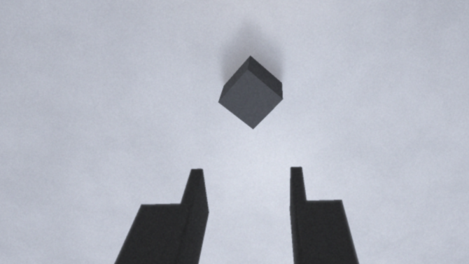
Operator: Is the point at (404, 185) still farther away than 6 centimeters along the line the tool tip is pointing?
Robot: Yep
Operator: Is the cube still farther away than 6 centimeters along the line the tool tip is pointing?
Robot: Yep
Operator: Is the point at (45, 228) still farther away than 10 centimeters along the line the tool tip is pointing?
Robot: Yep
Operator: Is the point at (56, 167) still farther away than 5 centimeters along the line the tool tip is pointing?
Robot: Yep
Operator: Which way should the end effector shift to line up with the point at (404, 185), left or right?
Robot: Looks like right.
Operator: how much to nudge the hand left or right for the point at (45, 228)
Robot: 19.4 centimeters to the left or so.
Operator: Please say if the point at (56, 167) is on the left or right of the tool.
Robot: The point at (56, 167)? left.
